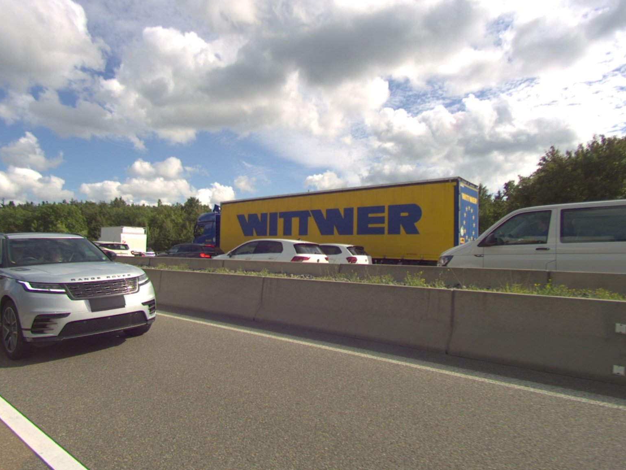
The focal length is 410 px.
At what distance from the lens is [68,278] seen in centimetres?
709

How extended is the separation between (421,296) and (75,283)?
6.10 meters

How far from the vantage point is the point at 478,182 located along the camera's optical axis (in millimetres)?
16757

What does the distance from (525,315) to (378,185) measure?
1290 centimetres

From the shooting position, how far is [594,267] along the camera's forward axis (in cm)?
680

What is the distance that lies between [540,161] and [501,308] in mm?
32386

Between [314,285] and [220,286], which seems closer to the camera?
[314,285]

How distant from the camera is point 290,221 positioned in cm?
2035

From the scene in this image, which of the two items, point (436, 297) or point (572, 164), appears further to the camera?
point (572, 164)

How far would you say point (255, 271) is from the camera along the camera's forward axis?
365 inches

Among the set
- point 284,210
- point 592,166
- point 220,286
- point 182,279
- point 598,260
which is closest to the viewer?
point 598,260

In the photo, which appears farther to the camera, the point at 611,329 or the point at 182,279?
the point at 182,279

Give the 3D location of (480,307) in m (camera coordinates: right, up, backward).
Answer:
(2.08, -0.88, -5.28)

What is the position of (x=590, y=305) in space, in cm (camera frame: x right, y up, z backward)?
(297, -74, -465)

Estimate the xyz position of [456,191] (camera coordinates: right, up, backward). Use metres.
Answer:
(5.28, 1.57, -15.59)

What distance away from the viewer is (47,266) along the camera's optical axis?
6.95 metres

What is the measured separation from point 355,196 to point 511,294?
13.4 metres

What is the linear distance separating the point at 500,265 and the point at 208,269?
6.73m

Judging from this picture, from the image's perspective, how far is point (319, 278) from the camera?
7.16m

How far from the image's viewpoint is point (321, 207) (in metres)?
19.3

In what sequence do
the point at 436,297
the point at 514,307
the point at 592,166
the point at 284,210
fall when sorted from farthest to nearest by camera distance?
1. the point at 592,166
2. the point at 284,210
3. the point at 436,297
4. the point at 514,307

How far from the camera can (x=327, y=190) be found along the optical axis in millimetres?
19076

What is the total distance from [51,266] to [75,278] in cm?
45
